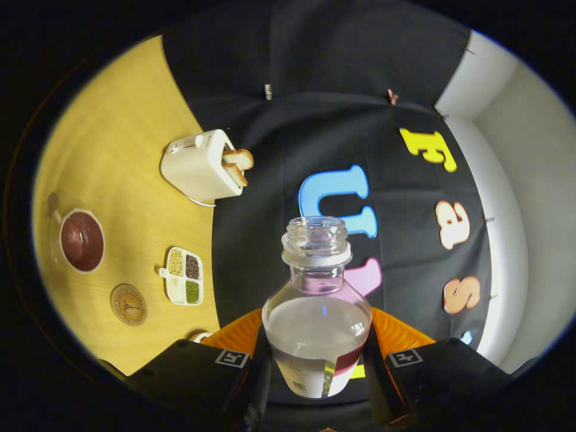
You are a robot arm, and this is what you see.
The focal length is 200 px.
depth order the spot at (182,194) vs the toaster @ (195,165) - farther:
the spot at (182,194)
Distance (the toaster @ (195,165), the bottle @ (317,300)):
0.42 m
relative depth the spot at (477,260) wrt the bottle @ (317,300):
0.53 m
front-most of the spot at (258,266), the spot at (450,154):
the spot at (258,266)
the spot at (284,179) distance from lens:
0.78 m
